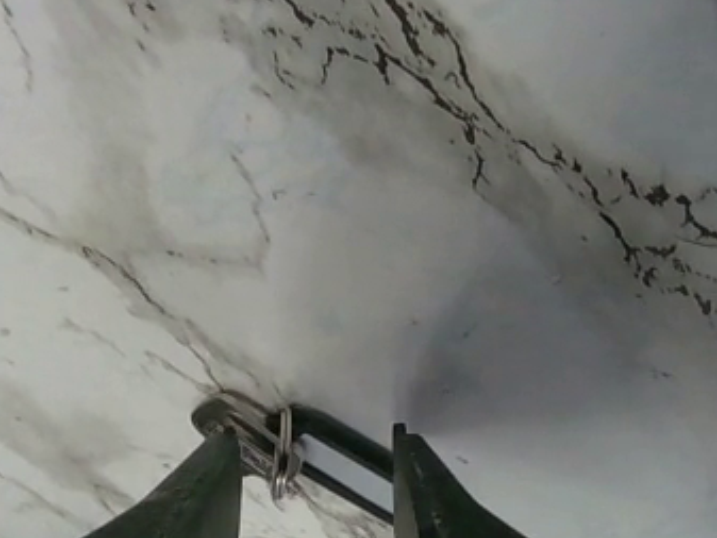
point [15, 66] distance to camera - 124 millimeters
sensor-to-point [422, 209] distance - 116 millimeters
point [107, 130] camera depth - 126 millimeters
more remote of point [449, 92] and point [464, 445] - point [464, 445]
